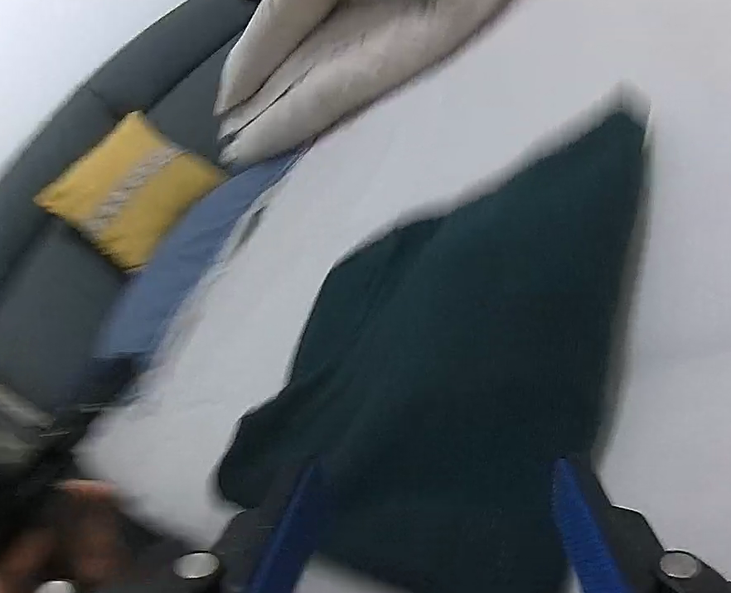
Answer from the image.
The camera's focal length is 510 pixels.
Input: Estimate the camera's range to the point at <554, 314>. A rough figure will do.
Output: 241 mm
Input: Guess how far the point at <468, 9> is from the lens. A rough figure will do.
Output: 746 mm
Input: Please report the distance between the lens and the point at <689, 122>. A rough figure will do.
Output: 277 mm
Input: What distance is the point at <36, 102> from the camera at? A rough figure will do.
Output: 1460 mm
